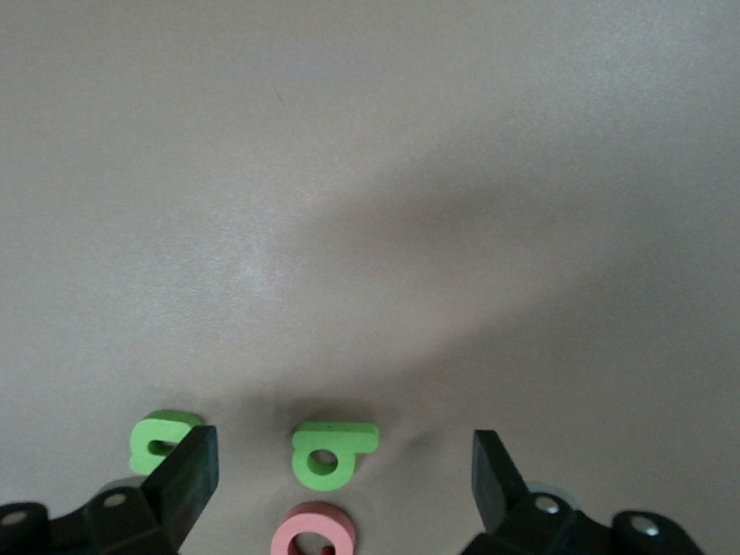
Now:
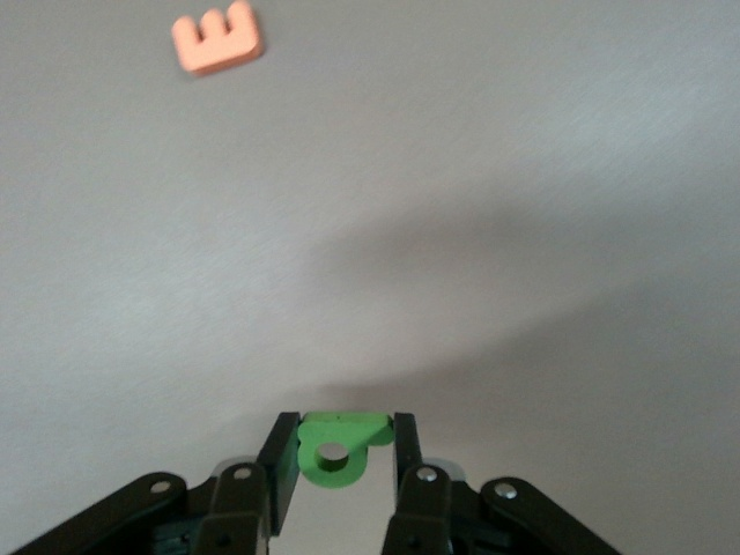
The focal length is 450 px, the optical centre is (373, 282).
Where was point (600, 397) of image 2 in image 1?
[662, 192]
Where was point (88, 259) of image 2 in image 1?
[57, 123]
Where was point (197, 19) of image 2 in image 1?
out of view
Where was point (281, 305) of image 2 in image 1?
[283, 141]
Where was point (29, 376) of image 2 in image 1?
[14, 267]
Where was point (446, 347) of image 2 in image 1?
[478, 160]
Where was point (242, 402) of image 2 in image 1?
[254, 260]
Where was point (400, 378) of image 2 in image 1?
[430, 204]
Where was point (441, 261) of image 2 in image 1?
[458, 61]
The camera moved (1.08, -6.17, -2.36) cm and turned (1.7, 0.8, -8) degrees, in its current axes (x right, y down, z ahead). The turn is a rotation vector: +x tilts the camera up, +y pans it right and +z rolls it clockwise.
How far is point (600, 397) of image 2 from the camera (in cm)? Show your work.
Match in image 1: (662, 192)
Lens distortion: small
Without the rotation = (662, 192) rotated by (-1.7, -0.8, 8) degrees = (661, 247)
Shift in y = 247 - 397 = -150 px
Pixels from centre = 247 - 282 = -35 px
Depth = (focal length * move down - pixels from centre * move ahead) / shift = (450 * (-6.17) - (-35) * (-2.36)) / (-150) = (-2776.5 - 82.6) / (-150) = -2859.1 / (-150) = 19.1 cm
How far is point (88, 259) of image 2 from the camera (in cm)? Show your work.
Match in image 1: (57, 123)
Lens distortion: small
Without the rotation = (57, 123) rotated by (-1.7, -0.8, 8) degrees = (76, 94)
Shift in y = 94 - 259 = -165 px
Pixels from centre = 94 - 282 = -188 px
Depth = (focal length * move down - pixels from centre * move ahead) / shift = (450 * (-6.17) - (-188) * (-2.36)) / (-165) = (-2776.5 - 443.68) / (-165) = -3220.18 / (-165) = 19.5 cm
